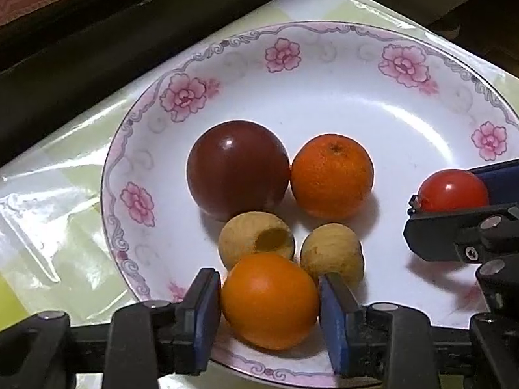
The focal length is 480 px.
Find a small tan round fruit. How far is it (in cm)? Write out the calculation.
Position in the image: (250, 233)
Endpoints: (218, 244), (291, 232)
Span in pixels = √((291 − 218)² + (244 − 232)²) = 74 px
Real span ≈ 2.7 cm
Distance = focal length × real span / span in pixels = 480 × 2.7 / 74 = 17.5 cm
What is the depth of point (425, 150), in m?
0.225
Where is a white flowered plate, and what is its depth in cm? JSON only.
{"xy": [423, 115], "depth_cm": 23.5}
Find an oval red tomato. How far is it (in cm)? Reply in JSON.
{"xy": [448, 188], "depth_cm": 17.4}
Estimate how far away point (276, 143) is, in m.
0.196
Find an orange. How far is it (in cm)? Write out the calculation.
Position in the image: (271, 300)
Endpoints: (225, 280), (314, 324)
Span in pixels = √((314 − 225)² + (324 − 280)²) = 99 px
Real span ≈ 3.1 cm
Distance = focal length × real span / span in pixels = 480 × 3.1 / 99 = 15.0 cm
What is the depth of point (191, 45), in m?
0.293
